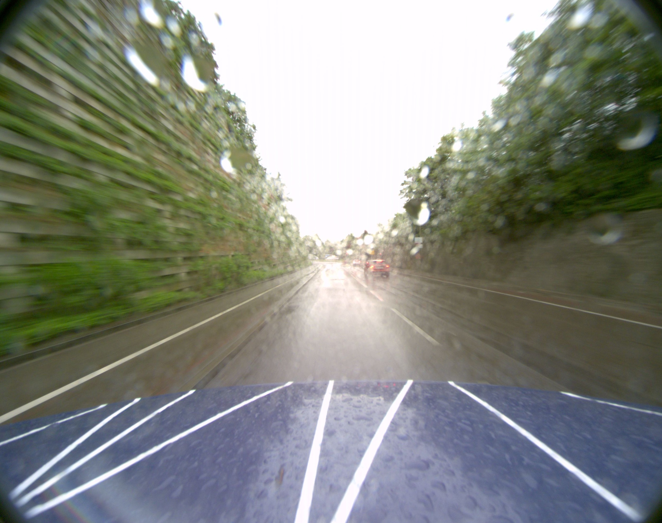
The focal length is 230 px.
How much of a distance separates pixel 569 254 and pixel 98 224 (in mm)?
14815

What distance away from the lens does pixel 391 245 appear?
48.6 meters

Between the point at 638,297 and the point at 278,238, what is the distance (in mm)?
26452

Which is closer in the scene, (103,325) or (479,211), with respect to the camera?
(103,325)

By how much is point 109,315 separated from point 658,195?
14.4 meters

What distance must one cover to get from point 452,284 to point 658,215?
878cm

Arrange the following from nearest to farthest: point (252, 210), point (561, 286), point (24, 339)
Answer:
point (24, 339)
point (561, 286)
point (252, 210)

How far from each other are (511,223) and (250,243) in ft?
50.8

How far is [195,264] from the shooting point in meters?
10.2

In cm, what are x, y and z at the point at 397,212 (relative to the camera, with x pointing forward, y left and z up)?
(4390, -1239, 980)

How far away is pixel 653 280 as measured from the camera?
19.4ft

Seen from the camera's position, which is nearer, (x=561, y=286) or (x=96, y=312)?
(x=96, y=312)

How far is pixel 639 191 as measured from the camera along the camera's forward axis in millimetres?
6745

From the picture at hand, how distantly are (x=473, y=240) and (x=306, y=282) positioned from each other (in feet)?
38.0

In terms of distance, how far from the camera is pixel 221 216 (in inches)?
514

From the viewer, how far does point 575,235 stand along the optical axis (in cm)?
835

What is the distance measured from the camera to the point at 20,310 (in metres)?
4.29

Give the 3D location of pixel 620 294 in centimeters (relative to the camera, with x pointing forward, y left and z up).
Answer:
(656, -814, -87)

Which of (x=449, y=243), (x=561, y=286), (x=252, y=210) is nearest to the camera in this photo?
(x=561, y=286)

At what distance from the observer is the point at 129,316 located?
5.65 metres

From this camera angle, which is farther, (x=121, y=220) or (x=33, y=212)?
(x=121, y=220)

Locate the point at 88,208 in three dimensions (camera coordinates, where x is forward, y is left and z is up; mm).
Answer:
(5695, 5982, 1358)

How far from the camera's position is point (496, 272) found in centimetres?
1234
